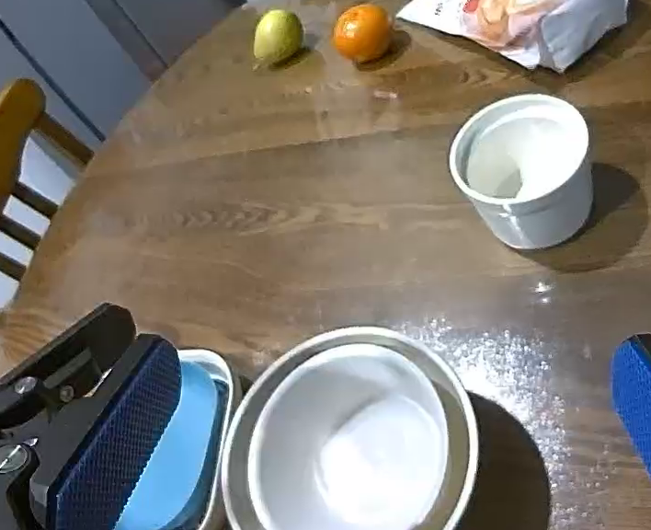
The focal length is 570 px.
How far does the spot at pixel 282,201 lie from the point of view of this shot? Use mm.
490 millimeters from the camera.
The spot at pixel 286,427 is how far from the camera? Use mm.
Its depth is about 314 millimeters.
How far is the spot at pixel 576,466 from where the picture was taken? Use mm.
Estimated at 259 millimeters.
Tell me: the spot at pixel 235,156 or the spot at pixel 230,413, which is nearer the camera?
The spot at pixel 230,413 is closer.
